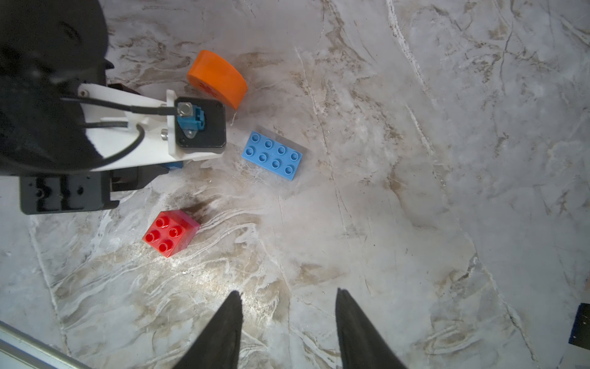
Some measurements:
how far forward must the claw go to be level with the small blue square brick near 277,158
Roughly is fine. -> ~161 mm.
how far forward must the claw go to be level with the small red square brick near 173,229
Roughly is fine. -> ~103 mm.
Is the small red square brick near 173,229 further left than the gripper is? Return a boolean. -> True
Move the end effector until it points at the small blue square brick near 277,158 — how far in each direction, sideways and vertical? Roughly is fine. -> 17 mm to the left / 5 mm up.
